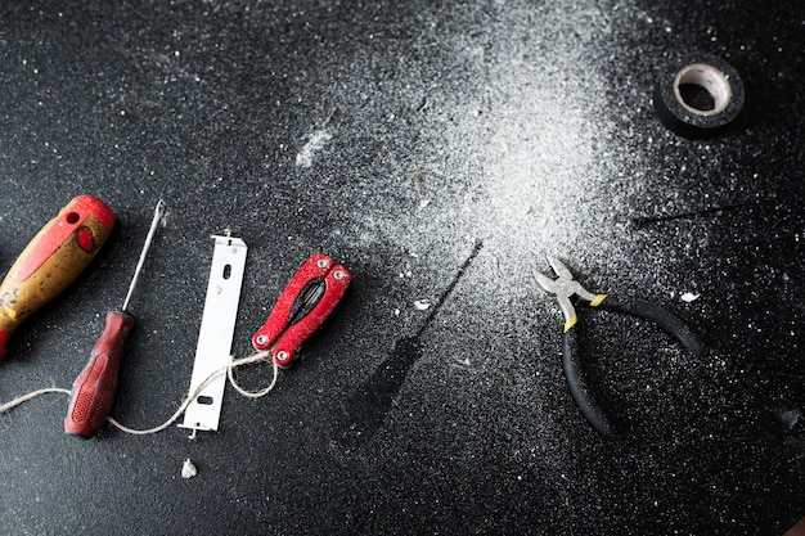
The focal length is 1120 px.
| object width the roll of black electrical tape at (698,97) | 2.4 inches |
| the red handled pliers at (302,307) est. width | 1.2 inches |
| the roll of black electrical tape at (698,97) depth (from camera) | 29.3 inches |
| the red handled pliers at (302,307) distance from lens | 26.6 inches |
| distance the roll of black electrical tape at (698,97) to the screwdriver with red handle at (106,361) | 16.5 inches |
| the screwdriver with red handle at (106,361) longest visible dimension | 5.7 inches |
